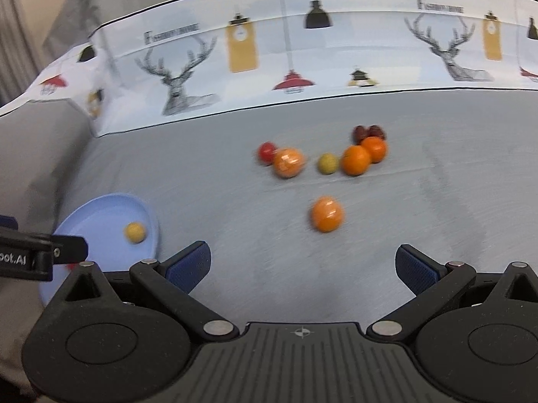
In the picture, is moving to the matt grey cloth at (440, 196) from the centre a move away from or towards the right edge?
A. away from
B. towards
B

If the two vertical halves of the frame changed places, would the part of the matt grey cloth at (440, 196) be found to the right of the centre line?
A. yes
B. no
B

